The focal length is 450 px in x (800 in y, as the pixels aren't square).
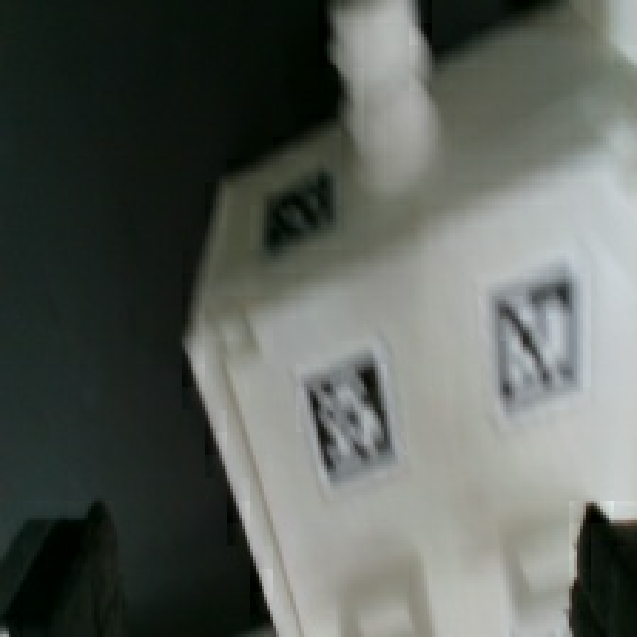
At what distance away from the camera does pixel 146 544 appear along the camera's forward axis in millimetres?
223

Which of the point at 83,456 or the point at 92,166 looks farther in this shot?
the point at 83,456

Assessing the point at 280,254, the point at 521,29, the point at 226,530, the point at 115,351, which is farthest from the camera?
the point at 226,530

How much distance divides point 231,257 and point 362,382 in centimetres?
4.5

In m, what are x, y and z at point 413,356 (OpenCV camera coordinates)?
(0.024, 0.006, 0.118)

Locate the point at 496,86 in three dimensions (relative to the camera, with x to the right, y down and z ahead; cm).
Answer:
(5.0, -3.7, 13.0)

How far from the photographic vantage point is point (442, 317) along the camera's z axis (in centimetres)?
11.4

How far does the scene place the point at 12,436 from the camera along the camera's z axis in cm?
20.3

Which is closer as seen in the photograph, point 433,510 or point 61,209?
point 433,510

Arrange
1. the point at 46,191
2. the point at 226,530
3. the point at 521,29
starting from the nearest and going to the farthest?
1. the point at 521,29
2. the point at 46,191
3. the point at 226,530

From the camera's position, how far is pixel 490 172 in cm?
10.9

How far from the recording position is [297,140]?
0.525ft

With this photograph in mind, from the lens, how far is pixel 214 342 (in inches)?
4.66

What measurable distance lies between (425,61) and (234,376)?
8.7 centimetres

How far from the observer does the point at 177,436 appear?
7.94 inches

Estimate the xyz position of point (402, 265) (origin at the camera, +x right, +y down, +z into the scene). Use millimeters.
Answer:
(19, -7, 109)

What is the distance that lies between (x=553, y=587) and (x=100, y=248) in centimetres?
16.6

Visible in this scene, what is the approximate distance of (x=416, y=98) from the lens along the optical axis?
0.387ft

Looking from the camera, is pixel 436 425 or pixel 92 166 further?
pixel 92 166

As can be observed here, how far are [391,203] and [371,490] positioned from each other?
0.05 meters

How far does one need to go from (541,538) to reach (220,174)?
124mm

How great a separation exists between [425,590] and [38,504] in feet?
0.60

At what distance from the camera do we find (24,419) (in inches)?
7.85
